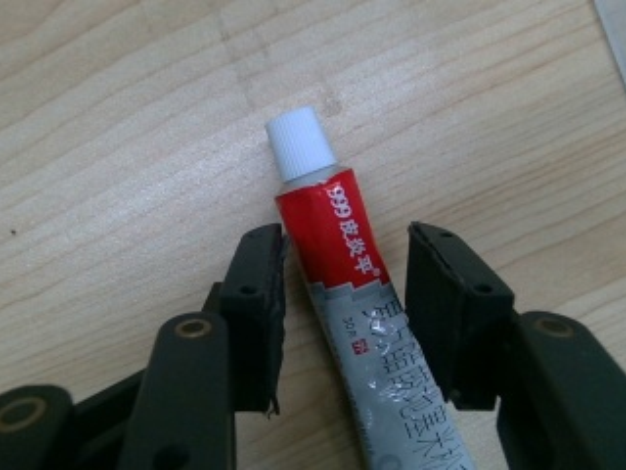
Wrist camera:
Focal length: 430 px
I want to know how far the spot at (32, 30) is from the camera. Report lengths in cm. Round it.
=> 11 cm from the camera.
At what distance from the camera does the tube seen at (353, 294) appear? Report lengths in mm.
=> It's about 91 mm away.
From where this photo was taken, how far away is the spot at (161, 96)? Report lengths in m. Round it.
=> Approximately 0.12 m.
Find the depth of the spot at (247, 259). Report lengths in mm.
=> The spot at (247, 259) sits about 82 mm away.
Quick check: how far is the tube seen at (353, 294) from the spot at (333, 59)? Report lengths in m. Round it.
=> About 0.07 m apart.
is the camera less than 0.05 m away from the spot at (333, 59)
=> No.
